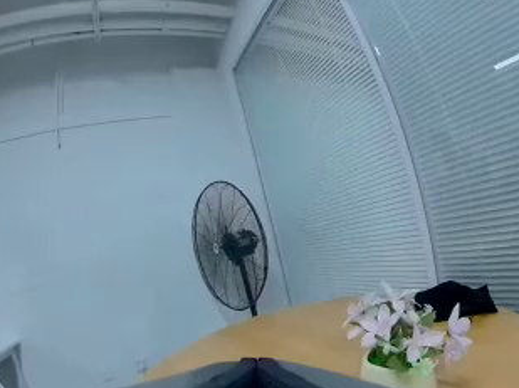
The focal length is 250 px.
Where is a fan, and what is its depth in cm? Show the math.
Location: (227, 232)
Edges: (214, 182), (245, 307)
Size in pixels = sqrt((245 - 214)^2 + (307 - 182)^2) = 129 px
Actual size ≈ 82.6 cm
Distance = focal length * actual size / size in pixels = 250 * 82.6 / 129 = 160.1 cm
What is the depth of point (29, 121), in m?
1.431
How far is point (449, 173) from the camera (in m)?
0.692
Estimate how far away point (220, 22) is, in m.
1.707
